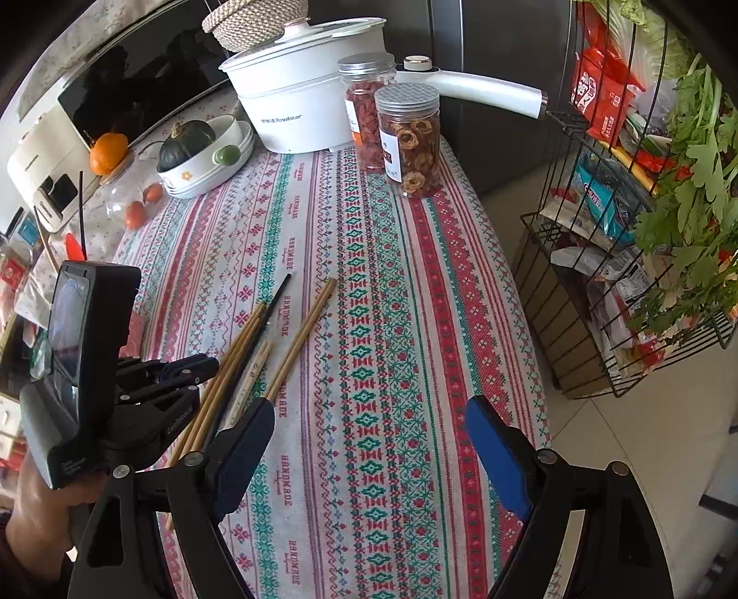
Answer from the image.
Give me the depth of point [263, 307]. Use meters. About 0.254 meters
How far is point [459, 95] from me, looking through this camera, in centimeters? About 24.3 centimeters
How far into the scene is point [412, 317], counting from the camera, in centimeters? About 22.9 centimeters
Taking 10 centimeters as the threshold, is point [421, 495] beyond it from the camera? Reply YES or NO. YES
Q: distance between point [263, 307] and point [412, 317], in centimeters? About 13.7 centimeters
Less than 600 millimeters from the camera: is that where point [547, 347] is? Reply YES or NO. YES
